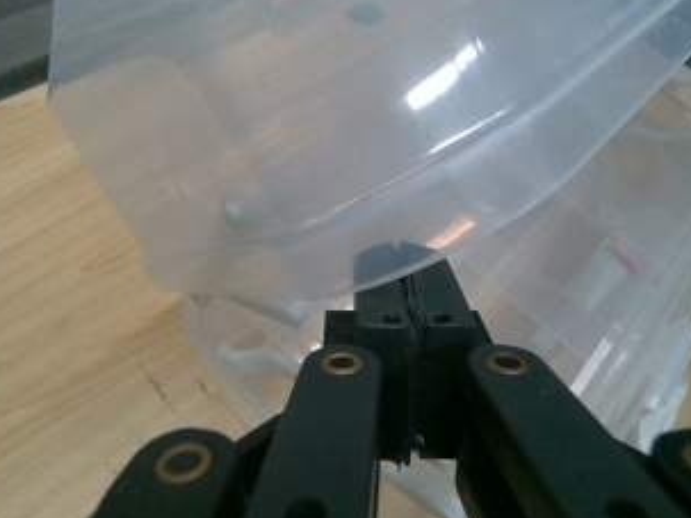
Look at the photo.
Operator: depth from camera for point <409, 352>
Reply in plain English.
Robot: Point <409, 352> sits about 83mm away.
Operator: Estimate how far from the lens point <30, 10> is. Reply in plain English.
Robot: Maybe 1612mm.
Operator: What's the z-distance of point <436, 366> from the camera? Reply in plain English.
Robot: I'd say 82mm.
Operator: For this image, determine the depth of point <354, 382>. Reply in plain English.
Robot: I'd estimate 70mm.
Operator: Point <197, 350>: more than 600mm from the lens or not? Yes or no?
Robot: No
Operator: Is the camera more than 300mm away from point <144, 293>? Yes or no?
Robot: Yes
